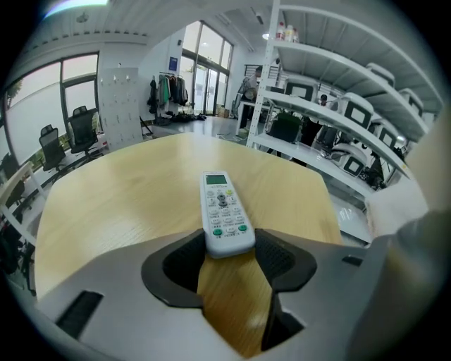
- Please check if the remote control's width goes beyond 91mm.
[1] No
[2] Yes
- [1]
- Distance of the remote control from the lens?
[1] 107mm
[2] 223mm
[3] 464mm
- [1]
